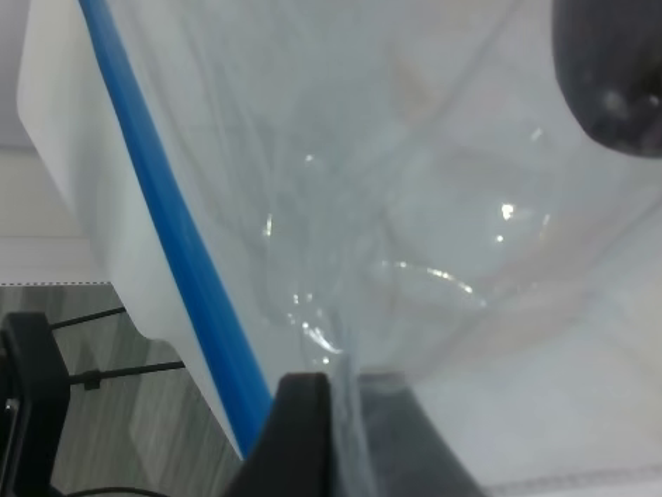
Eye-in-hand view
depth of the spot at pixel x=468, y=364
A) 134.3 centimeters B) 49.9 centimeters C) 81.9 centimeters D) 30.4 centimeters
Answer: D
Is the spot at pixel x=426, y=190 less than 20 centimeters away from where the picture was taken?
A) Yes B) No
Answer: B
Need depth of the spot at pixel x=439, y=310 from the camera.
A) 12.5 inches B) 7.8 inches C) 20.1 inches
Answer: A
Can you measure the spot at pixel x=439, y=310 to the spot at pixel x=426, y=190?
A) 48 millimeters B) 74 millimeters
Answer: A
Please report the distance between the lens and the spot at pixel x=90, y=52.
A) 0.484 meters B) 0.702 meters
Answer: B
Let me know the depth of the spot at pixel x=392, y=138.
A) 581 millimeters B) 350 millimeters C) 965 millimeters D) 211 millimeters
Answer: B
